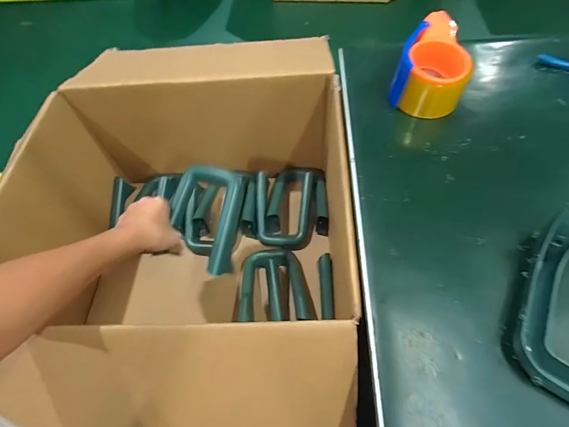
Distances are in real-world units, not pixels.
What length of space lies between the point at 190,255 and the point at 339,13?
67.46 inches

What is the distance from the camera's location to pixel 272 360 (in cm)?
35.0

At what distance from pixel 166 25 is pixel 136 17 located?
0.595ft

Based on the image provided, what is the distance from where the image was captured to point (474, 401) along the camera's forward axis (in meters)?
0.72

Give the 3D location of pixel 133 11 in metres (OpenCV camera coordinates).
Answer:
(-0.968, -1.295, 2.060)

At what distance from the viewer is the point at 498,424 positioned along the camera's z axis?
0.67 meters

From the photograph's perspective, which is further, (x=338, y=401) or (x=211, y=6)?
(x=211, y=6)

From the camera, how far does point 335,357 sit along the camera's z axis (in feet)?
1.12

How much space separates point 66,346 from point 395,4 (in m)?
2.15

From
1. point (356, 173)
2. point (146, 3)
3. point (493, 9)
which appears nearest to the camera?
point (356, 173)

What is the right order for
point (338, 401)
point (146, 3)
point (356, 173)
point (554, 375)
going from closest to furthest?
1. point (554, 375)
2. point (338, 401)
3. point (356, 173)
4. point (146, 3)

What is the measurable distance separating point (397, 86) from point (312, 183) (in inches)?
10.59

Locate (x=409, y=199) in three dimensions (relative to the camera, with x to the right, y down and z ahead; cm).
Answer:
(15.3, -1.8, 39.3)

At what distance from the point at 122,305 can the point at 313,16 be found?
1.78 metres

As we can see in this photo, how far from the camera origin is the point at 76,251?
0.34 meters

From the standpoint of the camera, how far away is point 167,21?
2.13 meters

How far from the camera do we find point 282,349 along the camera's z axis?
349 mm

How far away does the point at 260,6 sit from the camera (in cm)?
195.3

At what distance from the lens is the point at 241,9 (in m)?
2.01

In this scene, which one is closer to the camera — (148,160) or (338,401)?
(338,401)

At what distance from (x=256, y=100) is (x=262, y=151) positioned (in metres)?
0.13

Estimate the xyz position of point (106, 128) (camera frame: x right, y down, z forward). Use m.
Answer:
(-0.350, -0.168, 0.634)

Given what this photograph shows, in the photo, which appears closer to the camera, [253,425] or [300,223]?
[253,425]
